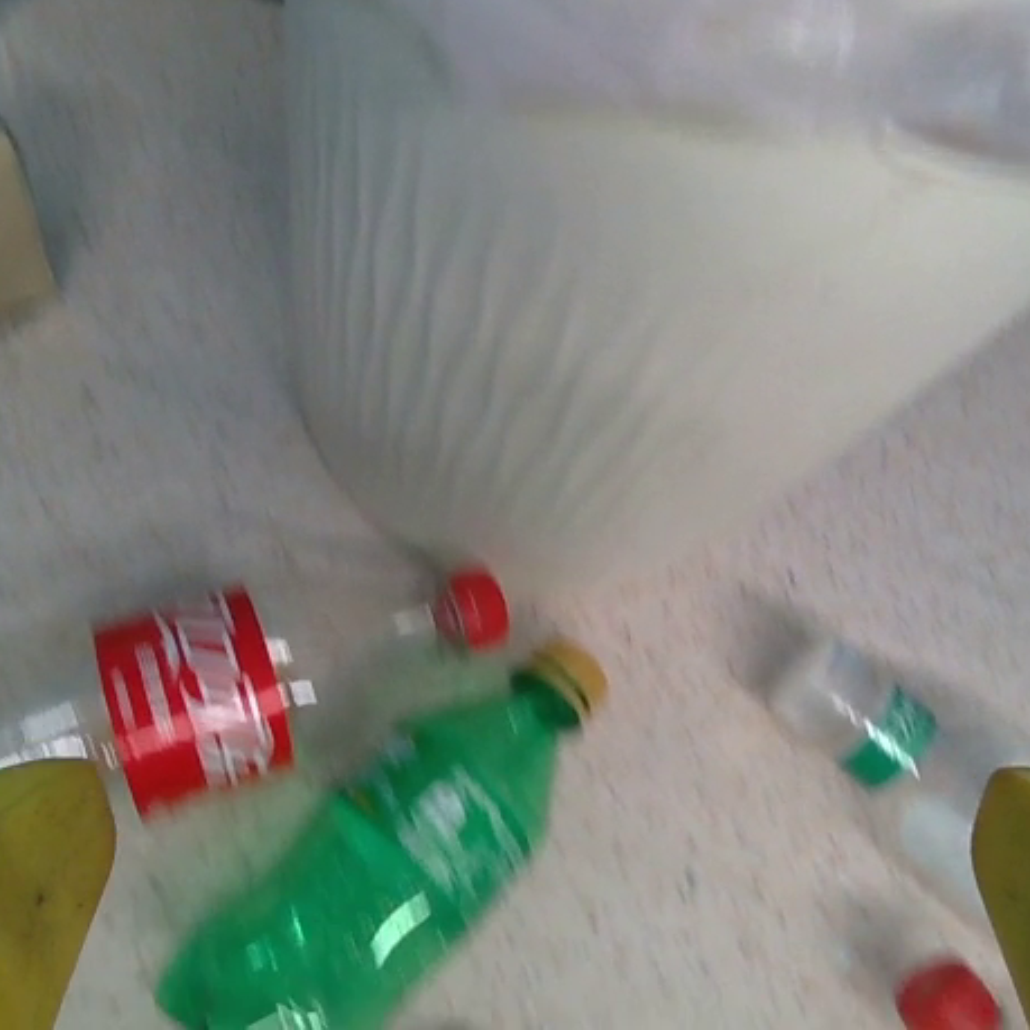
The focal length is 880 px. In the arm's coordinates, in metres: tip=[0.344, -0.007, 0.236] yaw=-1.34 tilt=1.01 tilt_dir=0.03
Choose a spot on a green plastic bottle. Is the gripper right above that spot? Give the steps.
Green plastic bottle: at (382, 874)
Spot straight below the gripper: (349, 908)
Gap right in the picture ~ 0.008 m
Gap up in the picture ~ 0.009 m
Picture right, in the arm's axes = (cos(yaw), sin(yaw)) = (cos(-1.34), sin(-1.34)) = (0.229, -0.973)
Picture up, in the arm's axes = (-sin(yaw), cos(yaw)) = (0.973, 0.229)
Move = gap right * picture right + gap up * picture up = 0.008 * (0.229, -0.973) + 0.009 * (0.973, 0.229) = (0.011, -0.006) m
Goal = tip + move = (0.344, -0.007) + (0.011, -0.006) = (0.355, -0.013) m
Distance to move = sqrt(0.011**2 + (-0.006)**2) = 0.013 m
Lined up (within 0.02 m)? 0.013 < 0.02, so yes
